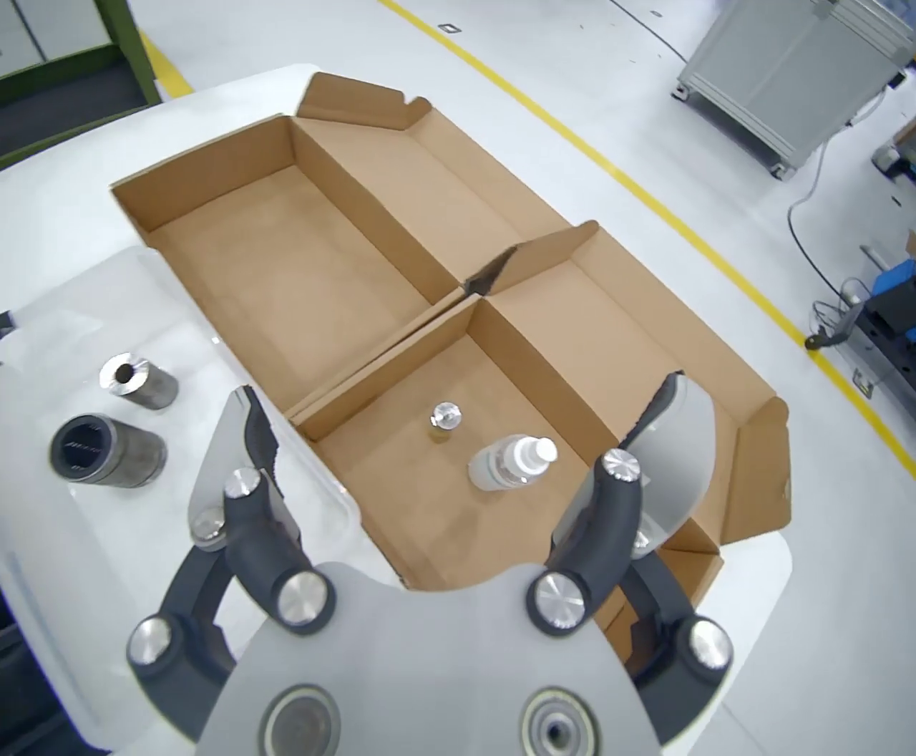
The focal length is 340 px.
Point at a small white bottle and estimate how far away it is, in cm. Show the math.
Pixel: (512, 462)
Endpoints: (503, 438), (522, 486)
Span in pixels = sqrt((522 - 503)**2 + (486 - 438)**2) = 52 px
Physical span ~ 3.8 cm
Depth = focal length * physical span / span in pixels = 340 * 3.8 / 52 = 24.8 cm
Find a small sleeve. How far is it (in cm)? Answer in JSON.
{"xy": [138, 383], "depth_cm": 28.0}
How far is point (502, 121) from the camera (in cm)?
153.2
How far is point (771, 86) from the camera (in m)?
1.503
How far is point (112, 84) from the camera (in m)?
0.712
